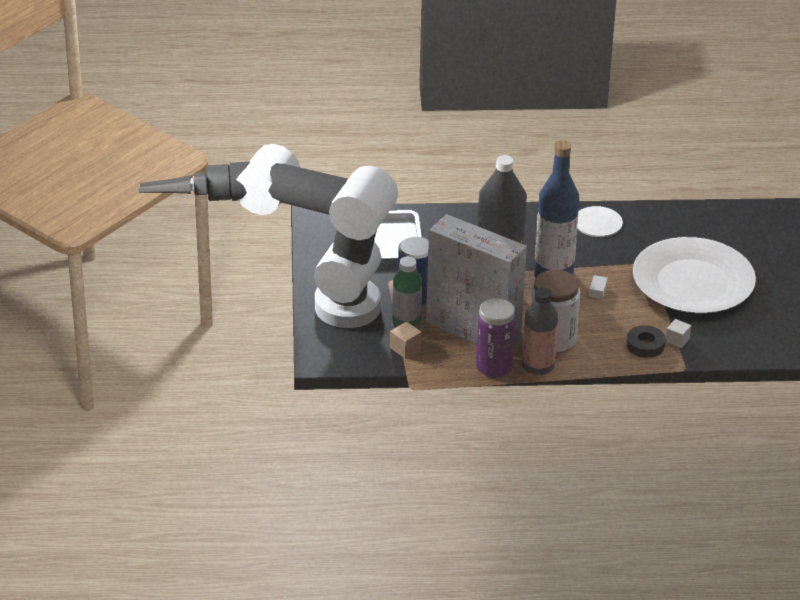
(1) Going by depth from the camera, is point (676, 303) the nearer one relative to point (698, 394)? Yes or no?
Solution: Yes.
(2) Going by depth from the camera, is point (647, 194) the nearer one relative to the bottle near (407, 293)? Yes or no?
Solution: No.
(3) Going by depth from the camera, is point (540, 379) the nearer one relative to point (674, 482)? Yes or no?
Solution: Yes.
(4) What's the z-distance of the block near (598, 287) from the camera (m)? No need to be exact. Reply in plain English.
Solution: In camera coordinates, the block near (598, 287) has a depth of 4.5 meters.
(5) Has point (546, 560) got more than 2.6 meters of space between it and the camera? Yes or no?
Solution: Yes.
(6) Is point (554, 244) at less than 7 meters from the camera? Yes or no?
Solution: Yes.
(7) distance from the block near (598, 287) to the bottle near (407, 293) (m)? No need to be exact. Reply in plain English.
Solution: Measured in 3D, the distance from the block near (598, 287) to the bottle near (407, 293) is 0.4 meters.
